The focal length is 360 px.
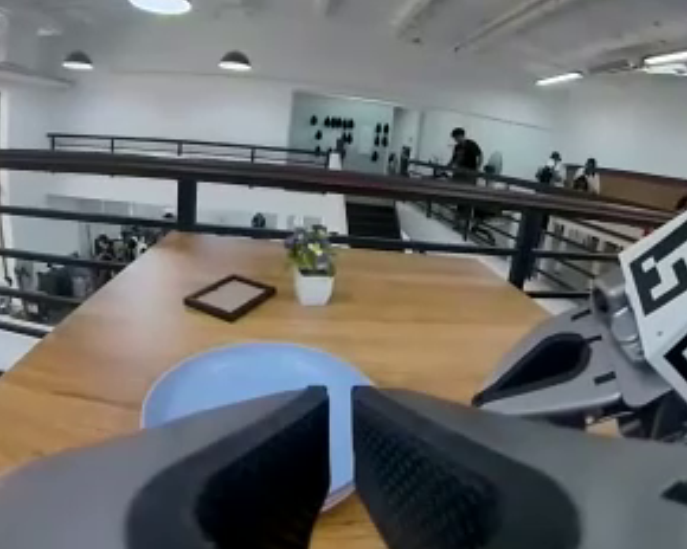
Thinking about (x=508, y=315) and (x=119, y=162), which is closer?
(x=508, y=315)

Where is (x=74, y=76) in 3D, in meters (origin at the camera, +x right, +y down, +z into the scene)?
(-4.517, -3.159, 4.485)

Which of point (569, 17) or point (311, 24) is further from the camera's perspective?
point (311, 24)

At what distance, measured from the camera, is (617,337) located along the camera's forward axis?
0.196 m

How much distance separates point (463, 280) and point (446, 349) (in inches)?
15.03

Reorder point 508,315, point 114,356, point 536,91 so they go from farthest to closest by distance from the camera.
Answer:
1. point 536,91
2. point 508,315
3. point 114,356

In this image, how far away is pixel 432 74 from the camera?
209.05 inches

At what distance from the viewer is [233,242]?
991 millimetres

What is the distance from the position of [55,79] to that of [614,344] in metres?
6.736

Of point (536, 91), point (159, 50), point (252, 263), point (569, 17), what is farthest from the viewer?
point (536, 91)

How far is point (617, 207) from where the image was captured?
133.5 centimetres

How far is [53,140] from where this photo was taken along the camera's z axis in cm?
482.9

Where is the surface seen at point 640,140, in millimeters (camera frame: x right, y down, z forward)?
(4370, -1795, 4104)

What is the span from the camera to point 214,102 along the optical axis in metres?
5.195

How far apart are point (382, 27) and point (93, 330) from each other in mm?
6085

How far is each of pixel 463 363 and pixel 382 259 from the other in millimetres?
506

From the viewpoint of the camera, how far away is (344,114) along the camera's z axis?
574.2 centimetres

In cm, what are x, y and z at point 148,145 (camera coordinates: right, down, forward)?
(-331.2, -210.6, 527.5)

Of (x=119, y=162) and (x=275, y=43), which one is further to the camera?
(x=275, y=43)

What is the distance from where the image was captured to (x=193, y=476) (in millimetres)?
66

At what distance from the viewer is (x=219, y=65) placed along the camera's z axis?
4.611 m

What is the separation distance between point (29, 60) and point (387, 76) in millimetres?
5555

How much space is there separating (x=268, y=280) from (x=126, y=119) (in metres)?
6.044
